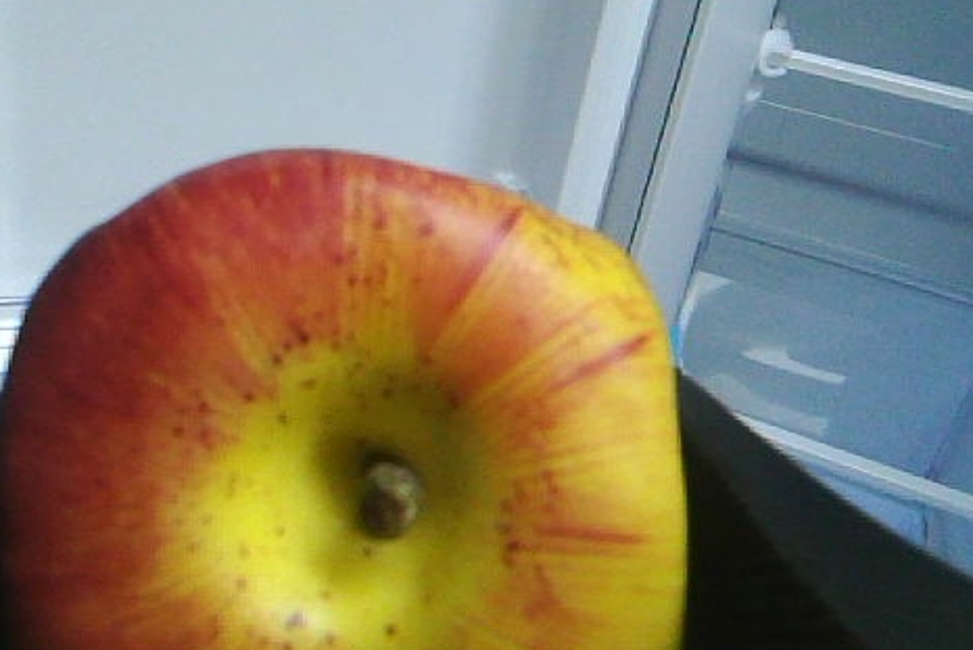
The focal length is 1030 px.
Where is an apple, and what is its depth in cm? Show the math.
Position in the image: (339, 439)
Edge pixels: (1, 430), (677, 430)
Span in the image = 677 - 1 = 676 px
Actual span ≈ 6.4 cm
Distance = focal length · actual span / span in the image = 1030 · 6.4 / 676 = 9.8 cm
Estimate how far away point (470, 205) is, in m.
0.093
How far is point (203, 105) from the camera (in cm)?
46.0
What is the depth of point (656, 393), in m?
0.100
